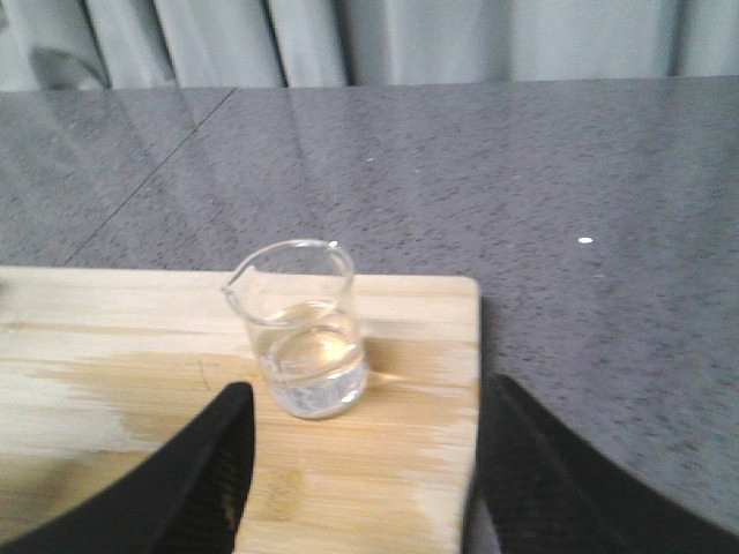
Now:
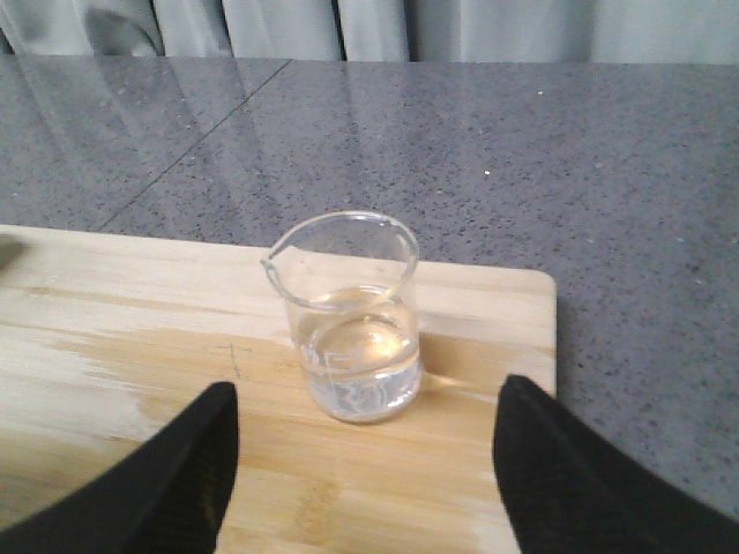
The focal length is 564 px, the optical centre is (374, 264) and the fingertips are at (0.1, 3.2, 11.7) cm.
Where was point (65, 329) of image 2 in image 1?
[45, 359]
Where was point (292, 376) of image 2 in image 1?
[256, 384]
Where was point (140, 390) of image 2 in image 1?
[121, 408]
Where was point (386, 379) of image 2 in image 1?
[336, 379]
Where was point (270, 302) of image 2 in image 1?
[231, 321]
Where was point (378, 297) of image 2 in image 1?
[324, 310]
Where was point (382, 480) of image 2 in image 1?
[338, 464]
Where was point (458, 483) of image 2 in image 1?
[401, 460]
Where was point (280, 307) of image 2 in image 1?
[240, 325]
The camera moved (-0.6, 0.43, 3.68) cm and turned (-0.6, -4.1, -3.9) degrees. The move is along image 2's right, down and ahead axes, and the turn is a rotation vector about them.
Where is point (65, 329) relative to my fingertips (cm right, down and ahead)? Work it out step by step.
In image 1: (45, 359)
Lens distortion: small
Corrected for the turn = (45, 359) rotated by (0.6, 4.1, 3.9) degrees = (92, 329)
Parallax in x = 92 - 65 = 27 px
Pixels from centre = 92 - 374 = -282 px
Depth = (focal length * move right - pixels from centre * move ahead) / parallax = (564 * (-0.6) - (-282) * 3.68) / 27 = (-338.4 - (-1037.76)) / 27 = 699.36 / 27 = 25.9 cm
Right of the camera ~ -14.0 cm
Down from the camera ~ 2.9 cm
Offset = (right, down, depth) - fingertips = (-14.0, 2.9, 25.9) - (0.1, 3.2, 11.7) = (-14.1, -0.3, 14.2) cm
Would the fingertips close on that exact spot? no
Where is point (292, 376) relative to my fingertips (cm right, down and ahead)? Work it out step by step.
In image 1: (256, 384)
Lens distortion: small
Corrected for the turn = (256, 384) rotated by (0.6, 4.1, 3.9) degrees = (290, 370)
Parallax in y = 370 - 376 = -6 px, too small to triangulate
Estimated depth ~ 22.0 cm
Right of the camera = (x - centre x) * depth / focal length = (292 - 374) * 22.0 / 564 = -3.2 cm
Down from the camera = (y - centre y) * depth / focal length = (376 - 264) * 22.0 / 564 = 4.4 cm
Offset = (right, down, depth) - fingertips = (-3.2, 4.4, 22.0) - (0.1, 3.2, 11.7) = (-3.3, 1.2, 10.3) cm
Would the fingertips close on that exact spot? no
